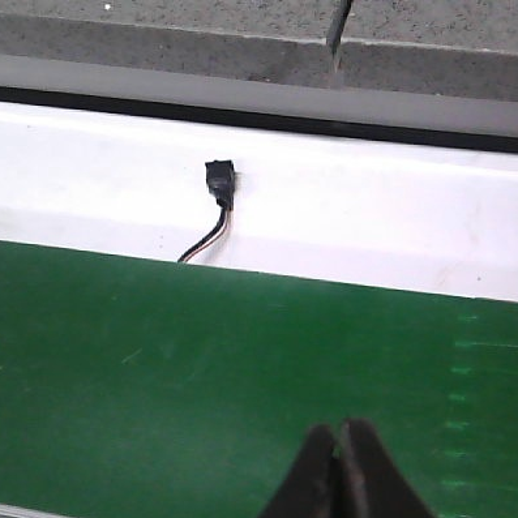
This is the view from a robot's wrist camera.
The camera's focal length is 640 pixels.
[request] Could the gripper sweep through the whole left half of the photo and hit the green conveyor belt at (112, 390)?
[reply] Yes
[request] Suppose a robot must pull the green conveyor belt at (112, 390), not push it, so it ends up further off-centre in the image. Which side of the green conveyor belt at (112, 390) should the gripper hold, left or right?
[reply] Left
